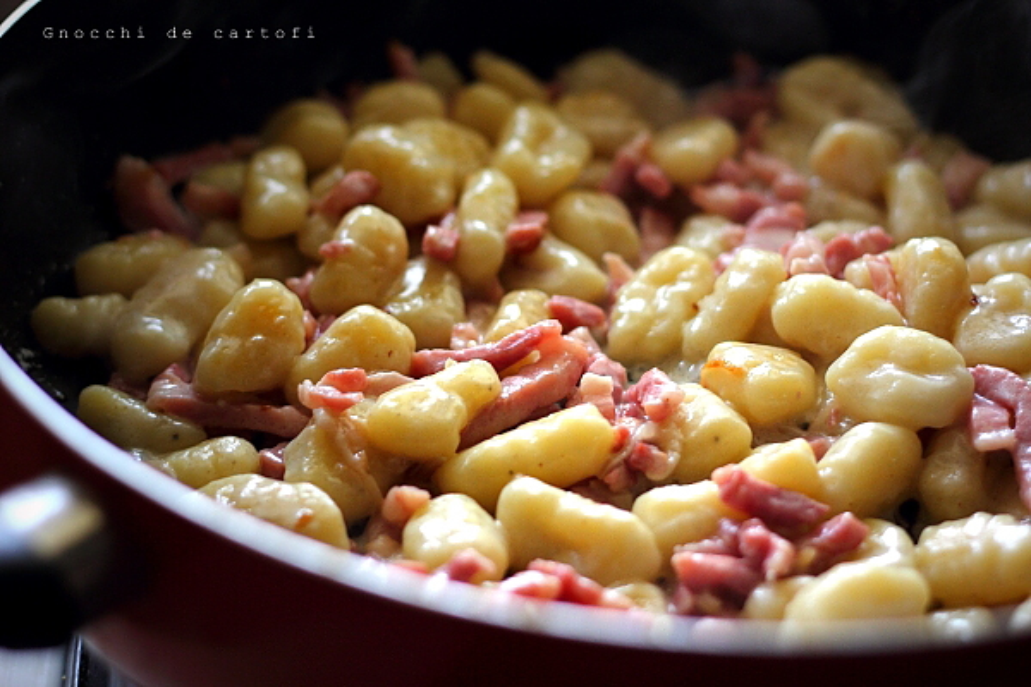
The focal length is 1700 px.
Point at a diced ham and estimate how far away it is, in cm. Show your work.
Location: (220, 411)
Edges: (150, 390), (303, 428)
Size in the image = √((303 - 150)² + (428 - 390)²) = 158 px
Real size ≈ 3.3 cm
Depth = focal length × real size / size in the image = 1700 × 3.3 / 158 = 35.5 cm
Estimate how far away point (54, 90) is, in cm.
38.2
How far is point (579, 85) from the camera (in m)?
0.470
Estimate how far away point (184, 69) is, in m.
0.414
